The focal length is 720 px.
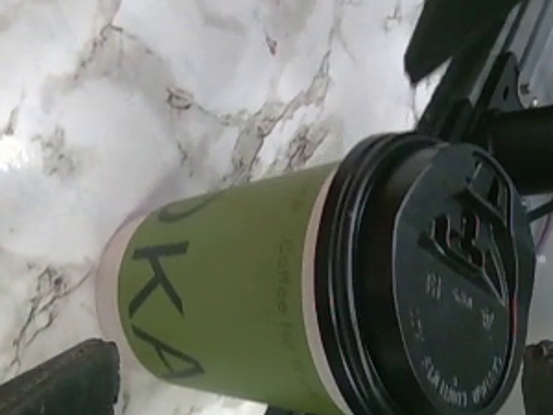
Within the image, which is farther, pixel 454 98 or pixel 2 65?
pixel 454 98

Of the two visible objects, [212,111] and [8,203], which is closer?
[8,203]

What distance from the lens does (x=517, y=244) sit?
0.695ft

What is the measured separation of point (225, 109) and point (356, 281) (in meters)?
0.15

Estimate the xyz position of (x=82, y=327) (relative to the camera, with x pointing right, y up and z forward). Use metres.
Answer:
(-0.064, -0.040, 0.242)

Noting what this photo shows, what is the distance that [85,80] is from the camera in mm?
255

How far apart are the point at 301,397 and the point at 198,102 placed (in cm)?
14.4

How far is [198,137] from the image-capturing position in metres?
0.29

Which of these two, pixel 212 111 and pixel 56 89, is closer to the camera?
pixel 56 89

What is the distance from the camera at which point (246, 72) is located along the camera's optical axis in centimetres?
32.2

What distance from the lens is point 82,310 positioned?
243 millimetres

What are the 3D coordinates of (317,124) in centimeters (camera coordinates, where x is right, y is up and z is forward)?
(2.1, 4.1, 36.3)

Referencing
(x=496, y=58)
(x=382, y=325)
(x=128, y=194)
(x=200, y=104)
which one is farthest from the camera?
(x=496, y=58)

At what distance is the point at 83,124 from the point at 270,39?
0.380ft

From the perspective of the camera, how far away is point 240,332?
0.647 feet

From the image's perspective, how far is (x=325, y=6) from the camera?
1.236ft

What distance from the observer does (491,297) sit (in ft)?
0.68

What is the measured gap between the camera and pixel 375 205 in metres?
0.18

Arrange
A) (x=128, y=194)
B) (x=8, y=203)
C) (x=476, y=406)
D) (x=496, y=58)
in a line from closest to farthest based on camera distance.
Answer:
1. (x=476, y=406)
2. (x=8, y=203)
3. (x=128, y=194)
4. (x=496, y=58)

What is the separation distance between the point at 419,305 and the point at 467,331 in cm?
2.6

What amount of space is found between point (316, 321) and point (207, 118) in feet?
0.47

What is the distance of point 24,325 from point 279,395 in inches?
3.27

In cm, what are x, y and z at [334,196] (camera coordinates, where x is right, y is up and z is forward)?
(1.5, 0.3, 17.9)
